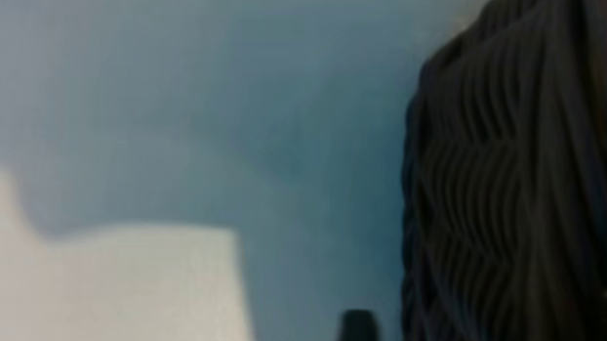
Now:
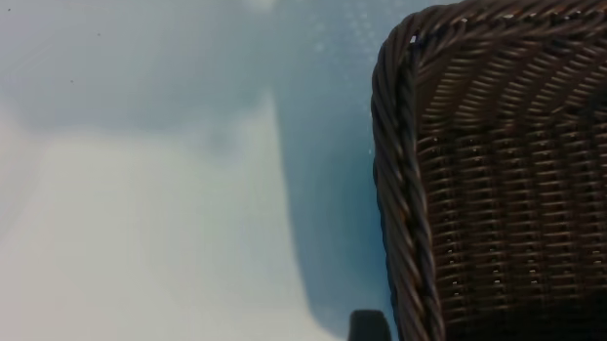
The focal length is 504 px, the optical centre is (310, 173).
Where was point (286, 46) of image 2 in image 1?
out of view
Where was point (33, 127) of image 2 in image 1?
out of view
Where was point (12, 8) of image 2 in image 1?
out of view
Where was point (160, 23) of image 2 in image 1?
out of view
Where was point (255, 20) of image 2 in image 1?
out of view
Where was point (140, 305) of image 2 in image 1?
out of view
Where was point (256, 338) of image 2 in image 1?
out of view
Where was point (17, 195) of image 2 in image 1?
out of view
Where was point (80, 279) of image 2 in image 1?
out of view
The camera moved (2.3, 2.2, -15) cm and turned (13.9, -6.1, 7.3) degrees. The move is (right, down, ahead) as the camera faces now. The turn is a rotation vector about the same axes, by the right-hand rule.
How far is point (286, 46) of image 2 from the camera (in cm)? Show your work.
Match in image 1: out of view, so can't triangulate
Depth ≈ 28.6 cm
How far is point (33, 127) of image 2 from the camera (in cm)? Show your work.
Match in image 1: out of view, so can't triangulate
Depth ≈ 26.8 cm
